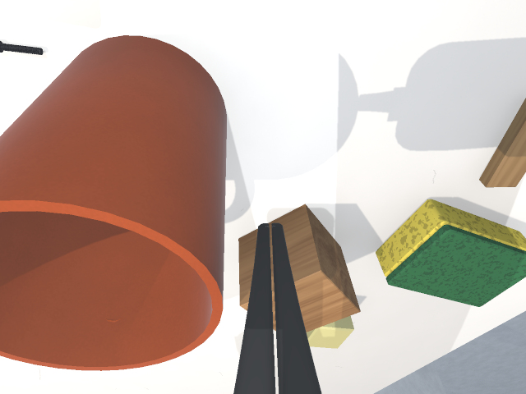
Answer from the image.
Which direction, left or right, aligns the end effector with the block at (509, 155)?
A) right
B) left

A

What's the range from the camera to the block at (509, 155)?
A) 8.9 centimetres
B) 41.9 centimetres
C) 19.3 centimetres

C

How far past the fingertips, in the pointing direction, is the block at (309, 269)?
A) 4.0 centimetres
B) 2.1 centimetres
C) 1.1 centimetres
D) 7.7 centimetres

A

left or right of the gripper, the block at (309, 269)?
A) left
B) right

B

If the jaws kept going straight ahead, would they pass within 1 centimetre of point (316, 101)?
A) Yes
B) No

B

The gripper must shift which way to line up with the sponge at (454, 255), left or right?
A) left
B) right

B

